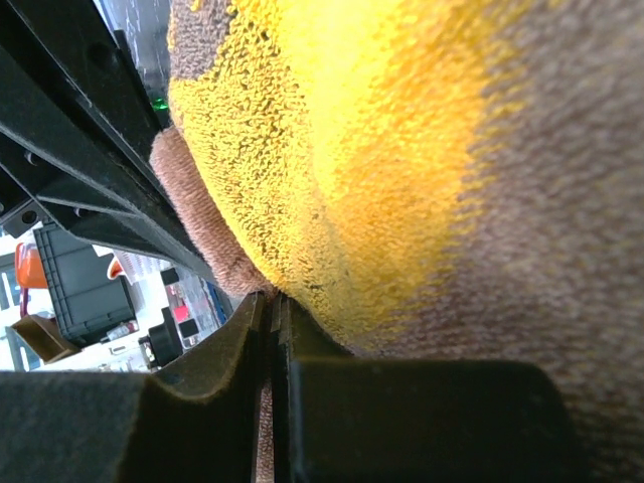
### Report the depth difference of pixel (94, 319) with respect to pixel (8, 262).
-0.340 metres

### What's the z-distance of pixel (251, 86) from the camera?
0.082 metres

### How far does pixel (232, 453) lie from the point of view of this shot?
0.065 metres

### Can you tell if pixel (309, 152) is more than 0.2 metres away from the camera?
no

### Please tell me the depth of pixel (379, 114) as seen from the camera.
0.062 metres

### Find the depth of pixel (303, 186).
0.089 metres

